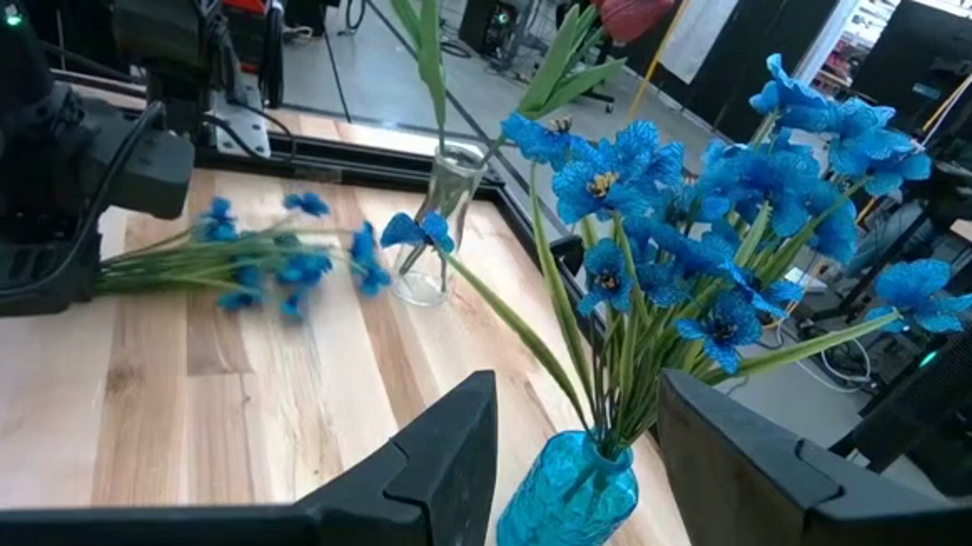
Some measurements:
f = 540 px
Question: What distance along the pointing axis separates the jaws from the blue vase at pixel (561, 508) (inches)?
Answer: 5.7in

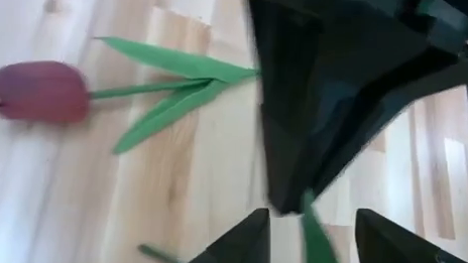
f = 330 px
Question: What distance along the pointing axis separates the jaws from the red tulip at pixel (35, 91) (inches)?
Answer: 2.9in

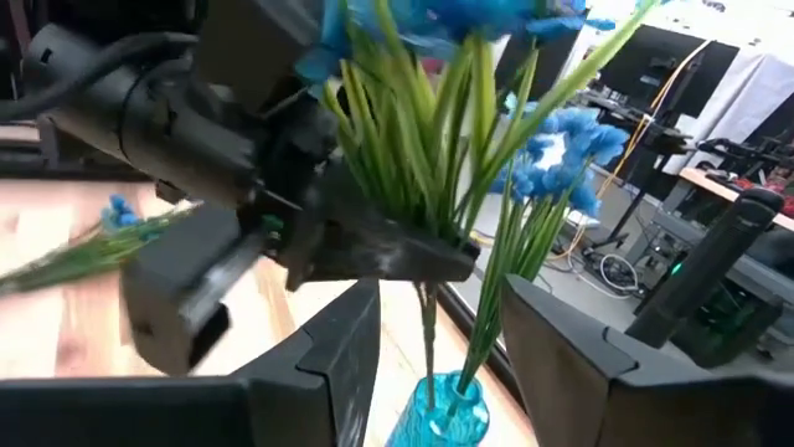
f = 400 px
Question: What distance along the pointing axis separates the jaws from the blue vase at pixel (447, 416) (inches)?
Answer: 5.1in

